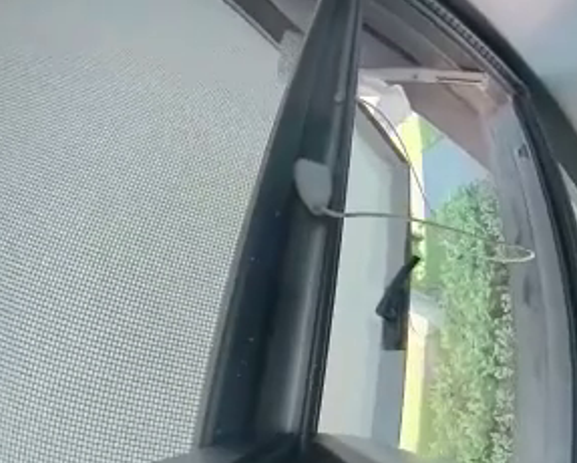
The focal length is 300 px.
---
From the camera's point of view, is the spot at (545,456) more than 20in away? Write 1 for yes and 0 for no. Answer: 0
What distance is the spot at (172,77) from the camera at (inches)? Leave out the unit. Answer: 14.2
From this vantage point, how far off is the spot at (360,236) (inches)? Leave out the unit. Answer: 21.6
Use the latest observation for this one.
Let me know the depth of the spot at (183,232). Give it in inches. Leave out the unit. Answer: 12.4
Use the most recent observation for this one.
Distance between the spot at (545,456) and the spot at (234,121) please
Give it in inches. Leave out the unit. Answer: 23.5
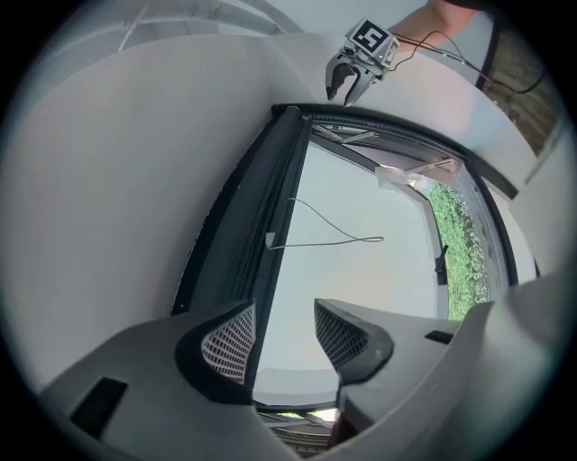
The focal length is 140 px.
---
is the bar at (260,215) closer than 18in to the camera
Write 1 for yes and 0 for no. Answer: 1
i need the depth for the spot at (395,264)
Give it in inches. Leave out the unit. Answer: 14.7
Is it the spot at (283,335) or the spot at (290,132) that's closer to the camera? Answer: spot at (283,335)
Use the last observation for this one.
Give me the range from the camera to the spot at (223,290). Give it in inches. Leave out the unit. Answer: 6.1
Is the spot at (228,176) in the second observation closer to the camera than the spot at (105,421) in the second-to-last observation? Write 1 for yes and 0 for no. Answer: 0
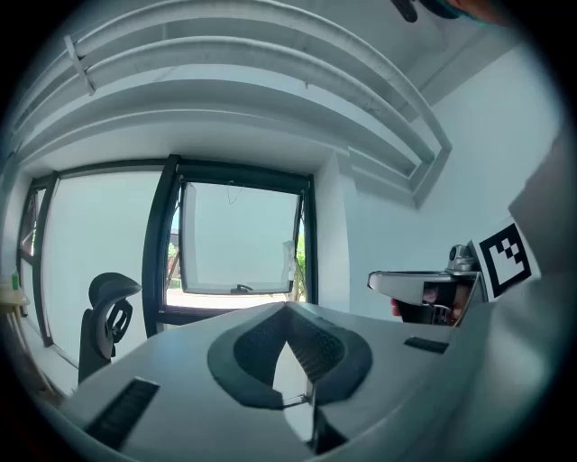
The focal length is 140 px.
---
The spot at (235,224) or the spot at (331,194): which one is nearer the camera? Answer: spot at (331,194)
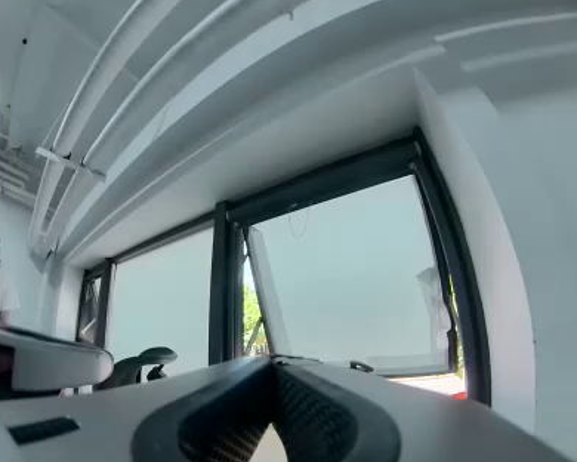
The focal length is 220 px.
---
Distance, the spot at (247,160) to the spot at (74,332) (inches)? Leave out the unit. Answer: 118.9
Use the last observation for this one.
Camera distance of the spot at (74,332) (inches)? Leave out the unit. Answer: 73.3
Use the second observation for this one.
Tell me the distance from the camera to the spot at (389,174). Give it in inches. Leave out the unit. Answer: 18.9
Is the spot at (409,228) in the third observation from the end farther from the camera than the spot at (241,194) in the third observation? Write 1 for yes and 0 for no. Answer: 0
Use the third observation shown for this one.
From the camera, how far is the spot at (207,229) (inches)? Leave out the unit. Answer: 32.2
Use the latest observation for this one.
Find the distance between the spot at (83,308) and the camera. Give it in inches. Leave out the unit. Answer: 77.1
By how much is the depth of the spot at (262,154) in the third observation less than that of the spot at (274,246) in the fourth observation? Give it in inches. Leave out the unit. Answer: 13.1
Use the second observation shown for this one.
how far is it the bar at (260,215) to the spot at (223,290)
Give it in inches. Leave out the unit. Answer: 4.7
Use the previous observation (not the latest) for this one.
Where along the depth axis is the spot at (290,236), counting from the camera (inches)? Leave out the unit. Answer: 39.7
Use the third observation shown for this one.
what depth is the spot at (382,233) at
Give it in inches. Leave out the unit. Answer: 28.7
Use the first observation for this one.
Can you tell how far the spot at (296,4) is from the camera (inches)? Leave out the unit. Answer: 19.3
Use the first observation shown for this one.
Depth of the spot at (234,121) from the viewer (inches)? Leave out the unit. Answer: 16.1
